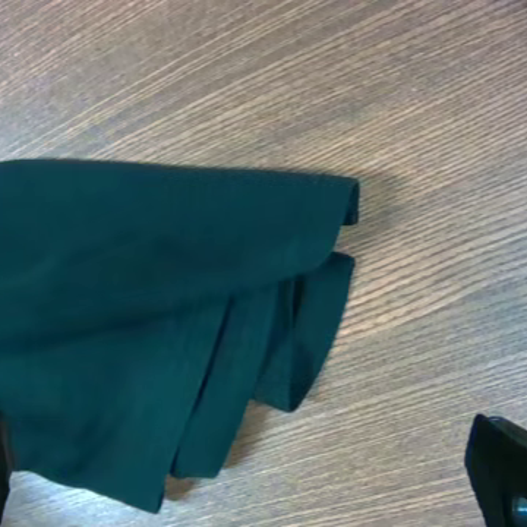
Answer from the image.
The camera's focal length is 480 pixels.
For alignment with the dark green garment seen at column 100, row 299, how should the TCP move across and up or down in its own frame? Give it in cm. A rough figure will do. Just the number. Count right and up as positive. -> [-8, -5]
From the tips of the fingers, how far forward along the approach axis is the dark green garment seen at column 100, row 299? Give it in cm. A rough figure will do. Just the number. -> 14
